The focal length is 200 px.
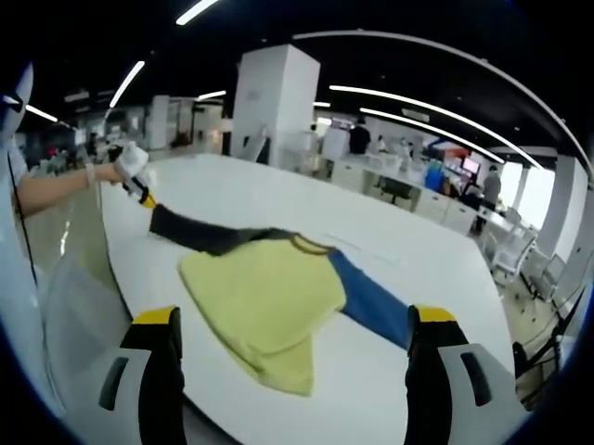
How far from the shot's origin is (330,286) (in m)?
0.422

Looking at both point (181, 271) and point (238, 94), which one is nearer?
point (181, 271)

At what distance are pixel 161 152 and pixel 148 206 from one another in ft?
19.997

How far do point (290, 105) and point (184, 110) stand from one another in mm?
4321

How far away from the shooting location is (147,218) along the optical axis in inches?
21.66

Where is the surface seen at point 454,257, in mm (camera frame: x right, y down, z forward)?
(657, 138, 603)

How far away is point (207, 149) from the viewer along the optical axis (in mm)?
5690

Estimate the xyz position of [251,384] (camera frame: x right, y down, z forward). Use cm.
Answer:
(-6.1, 23.2, 21.0)

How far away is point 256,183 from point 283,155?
2222mm

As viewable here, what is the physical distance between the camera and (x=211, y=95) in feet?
15.664

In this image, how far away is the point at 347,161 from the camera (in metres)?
2.411

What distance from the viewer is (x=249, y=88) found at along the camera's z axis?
8.748ft

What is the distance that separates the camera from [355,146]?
388.9cm

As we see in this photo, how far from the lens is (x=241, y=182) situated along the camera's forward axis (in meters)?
1.010

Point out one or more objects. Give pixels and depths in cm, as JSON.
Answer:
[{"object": "garment", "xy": [264, 297], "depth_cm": 36.9}]

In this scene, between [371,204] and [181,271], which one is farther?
[371,204]

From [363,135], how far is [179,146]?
5.390m
